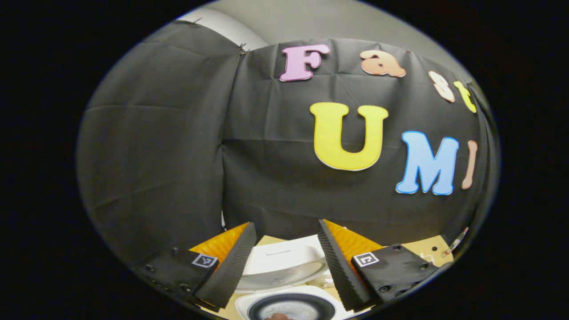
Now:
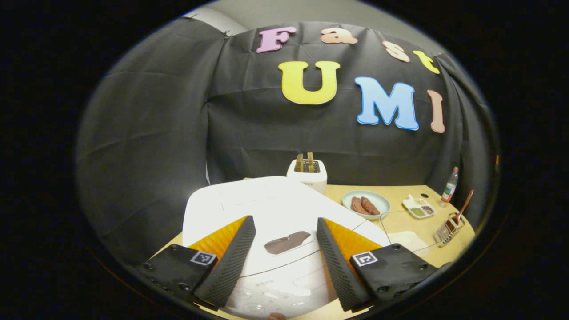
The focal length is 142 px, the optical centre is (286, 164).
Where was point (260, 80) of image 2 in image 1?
[286, 127]
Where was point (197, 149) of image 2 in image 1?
[211, 201]
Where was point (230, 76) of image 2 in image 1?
[248, 115]
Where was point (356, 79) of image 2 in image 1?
[404, 134]
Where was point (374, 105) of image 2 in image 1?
[418, 171]
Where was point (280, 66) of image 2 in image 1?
[312, 108]
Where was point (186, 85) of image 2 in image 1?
[194, 124]
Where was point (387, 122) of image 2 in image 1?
[425, 190]
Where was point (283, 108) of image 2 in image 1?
[312, 168]
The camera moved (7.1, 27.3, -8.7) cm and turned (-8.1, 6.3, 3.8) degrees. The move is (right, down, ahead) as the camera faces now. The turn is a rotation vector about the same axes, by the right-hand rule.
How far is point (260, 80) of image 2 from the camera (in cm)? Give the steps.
Match in image 1: (286, 127)
Lens distortion: too large to triangulate
Depth by eye ~ 67.3 cm
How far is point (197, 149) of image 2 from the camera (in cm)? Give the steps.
Match in image 1: (211, 201)
Lens distortion: too large to triangulate
Depth by eye ~ 75.1 cm
